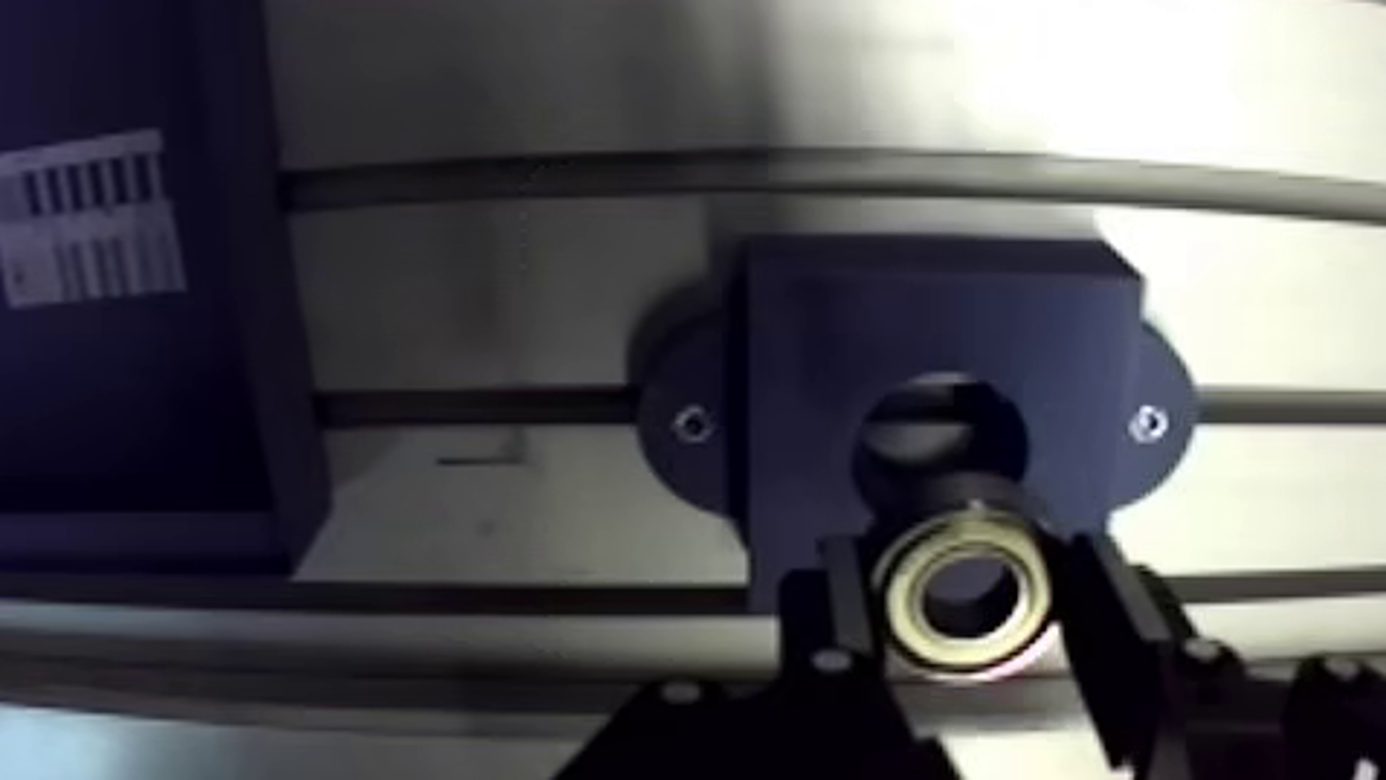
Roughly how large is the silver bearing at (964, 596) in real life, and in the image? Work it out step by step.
True span: about 2.7 cm
Edge pixels: (889, 618), (1048, 573)
Span in pixels = sqrt((1048 - 889)^2 + (618 - 573)^2) = 165 px
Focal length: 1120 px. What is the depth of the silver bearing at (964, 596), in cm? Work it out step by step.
Distance = focal length * true span / span in pixels = 1120 * 2.7 / 165 = 18.3 cm
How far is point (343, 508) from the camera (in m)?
0.245
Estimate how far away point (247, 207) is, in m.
0.197
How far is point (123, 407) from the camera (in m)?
0.222
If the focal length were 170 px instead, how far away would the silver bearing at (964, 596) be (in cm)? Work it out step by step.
Distance = focal length * true span / span in pixels = 170 * 2.7 / 165 = 2.8 cm
